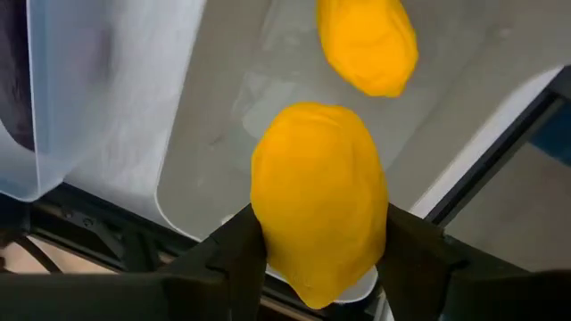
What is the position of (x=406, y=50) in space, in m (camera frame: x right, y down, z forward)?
(0.054, -0.052, 0.131)

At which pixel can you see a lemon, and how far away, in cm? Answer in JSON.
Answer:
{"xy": [318, 201], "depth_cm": 7.8}

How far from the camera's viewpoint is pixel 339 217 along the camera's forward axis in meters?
0.08

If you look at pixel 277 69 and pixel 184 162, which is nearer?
pixel 277 69

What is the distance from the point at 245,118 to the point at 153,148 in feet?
0.29

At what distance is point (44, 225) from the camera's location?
0.28 m

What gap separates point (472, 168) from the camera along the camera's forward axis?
7.97 inches

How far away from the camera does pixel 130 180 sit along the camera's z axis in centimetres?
26.2

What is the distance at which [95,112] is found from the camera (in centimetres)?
23.6

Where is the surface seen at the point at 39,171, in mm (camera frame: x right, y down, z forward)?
(-177, 6, 204)

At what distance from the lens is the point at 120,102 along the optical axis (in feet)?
0.75

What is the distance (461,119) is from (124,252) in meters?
0.29

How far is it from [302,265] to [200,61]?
0.17 metres

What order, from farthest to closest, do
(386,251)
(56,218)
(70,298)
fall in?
(56,218), (386,251), (70,298)

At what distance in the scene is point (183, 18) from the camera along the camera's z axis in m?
0.19

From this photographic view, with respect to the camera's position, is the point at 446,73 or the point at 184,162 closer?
the point at 446,73

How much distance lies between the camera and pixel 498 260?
60 millimetres

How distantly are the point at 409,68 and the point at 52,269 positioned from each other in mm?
381

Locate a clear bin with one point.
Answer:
(193, 193)
